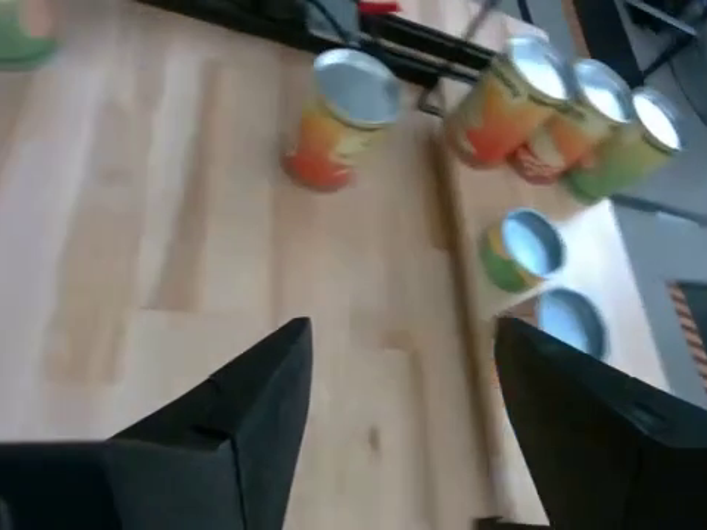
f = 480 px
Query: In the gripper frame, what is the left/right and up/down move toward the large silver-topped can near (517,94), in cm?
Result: right by 10.4; up by 4.7
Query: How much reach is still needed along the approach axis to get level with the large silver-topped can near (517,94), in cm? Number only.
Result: 29.7
